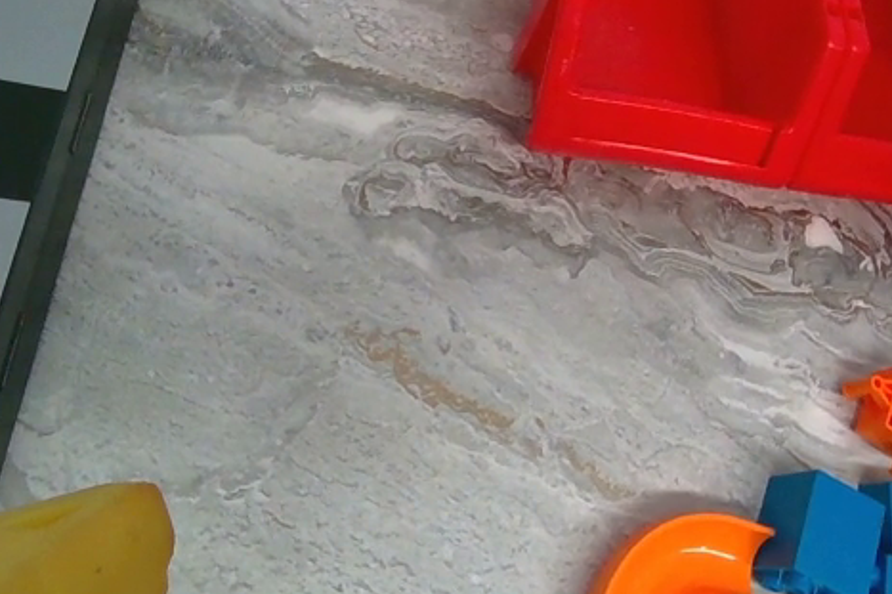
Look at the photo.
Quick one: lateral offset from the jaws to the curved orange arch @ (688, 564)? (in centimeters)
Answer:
5.5 to the right
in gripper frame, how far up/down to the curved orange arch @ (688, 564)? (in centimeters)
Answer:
15.3 down
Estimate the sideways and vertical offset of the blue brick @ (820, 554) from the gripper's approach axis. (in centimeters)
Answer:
10.2 to the right / 14.6 down
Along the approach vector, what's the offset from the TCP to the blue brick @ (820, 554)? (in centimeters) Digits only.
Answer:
12.6
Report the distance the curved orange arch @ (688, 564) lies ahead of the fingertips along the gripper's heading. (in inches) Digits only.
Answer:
5.0
